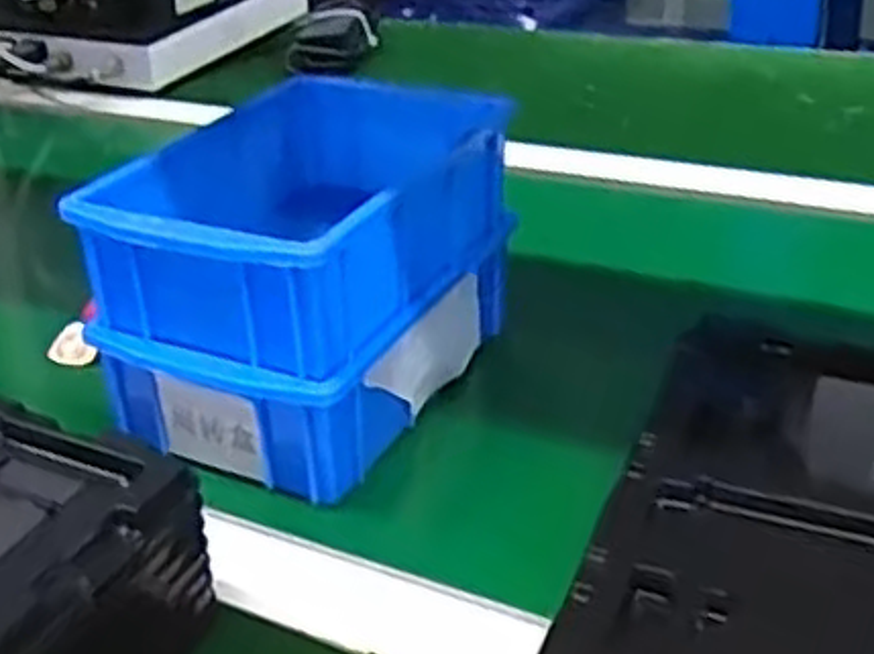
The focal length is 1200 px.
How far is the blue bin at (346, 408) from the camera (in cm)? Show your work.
Edges: (109, 403), (504, 306)
Physical size ≈ 19.6 cm
Size in the image = √((504 - 109)² + (403 - 306)²) = 407 px
Depth = focal length · physical size / size in the image = 1200 · 19.6 / 407 = 57.8 cm
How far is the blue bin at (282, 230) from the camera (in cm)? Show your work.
Edges: (96, 314), (510, 103)
Physical size ≈ 21.8 cm
Size in the image = √((510 - 96)² + (314 - 103)²) = 465 px
Depth = focal length · physical size / size in the image = 1200 · 21.8 / 465 = 56.3 cm
